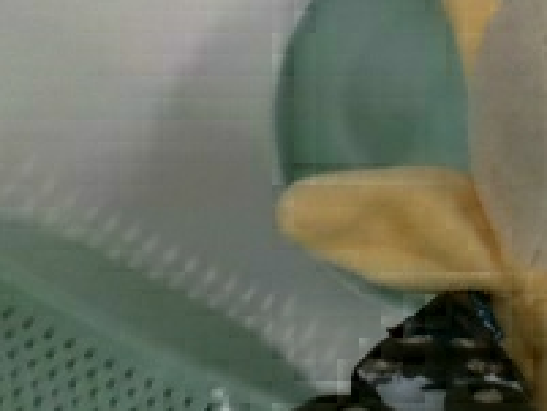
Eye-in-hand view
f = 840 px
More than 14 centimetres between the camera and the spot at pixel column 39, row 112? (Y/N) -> Y
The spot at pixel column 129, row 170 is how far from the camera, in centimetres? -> 33.9
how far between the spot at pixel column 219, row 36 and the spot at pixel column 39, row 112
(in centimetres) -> 7.8
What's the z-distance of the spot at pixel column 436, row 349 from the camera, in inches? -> 5.2
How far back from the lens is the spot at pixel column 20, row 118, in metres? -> 0.348
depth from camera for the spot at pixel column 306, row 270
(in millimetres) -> 325
